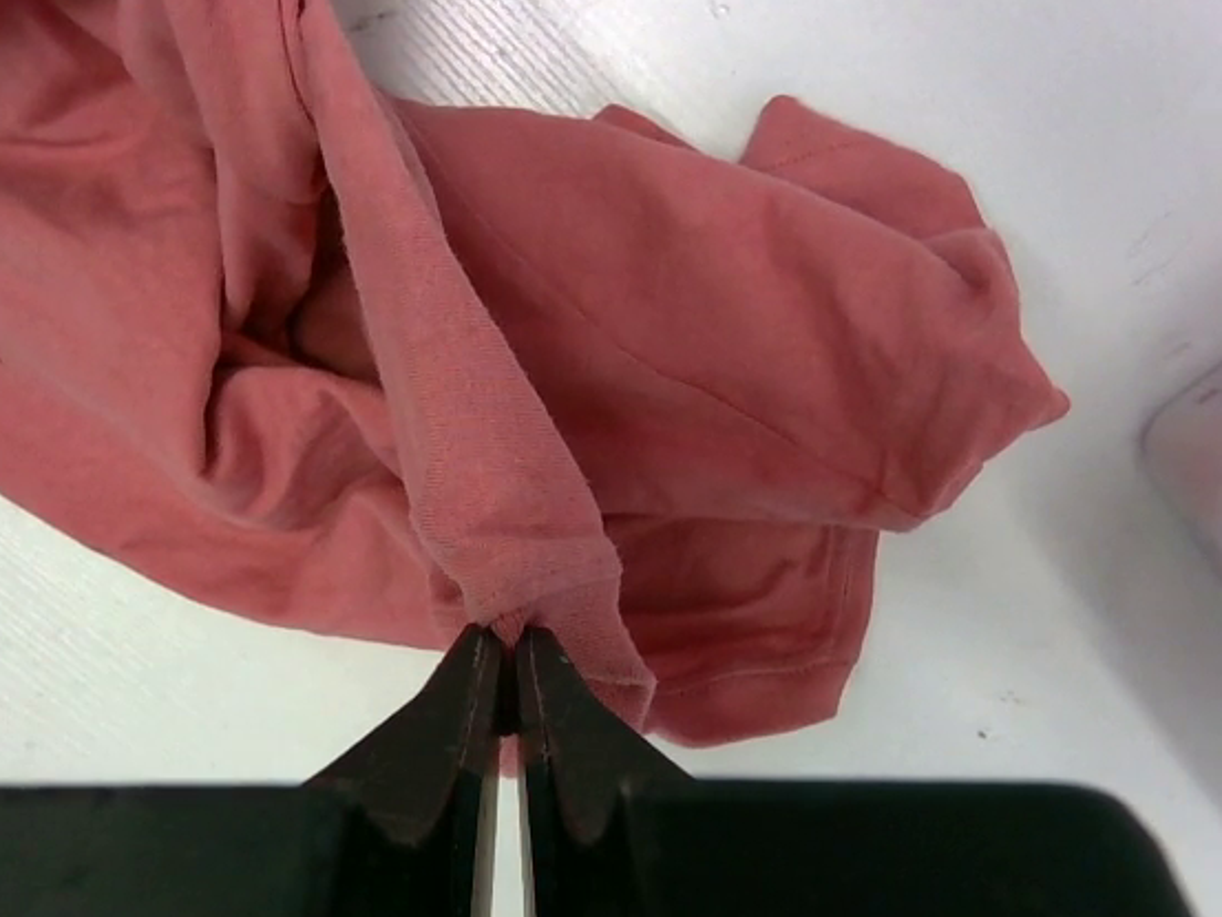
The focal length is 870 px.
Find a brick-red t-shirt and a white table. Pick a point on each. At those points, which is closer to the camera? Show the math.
Brick-red t-shirt: at (692, 323), depth ≈ 22.6 cm
White table: at (9, 633), depth ≈ 30.8 cm
Compare the depths: 22.6 < 30.8
Closer: brick-red t-shirt
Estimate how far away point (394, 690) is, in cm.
31.0
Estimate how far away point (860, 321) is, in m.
0.21
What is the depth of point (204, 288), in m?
0.24
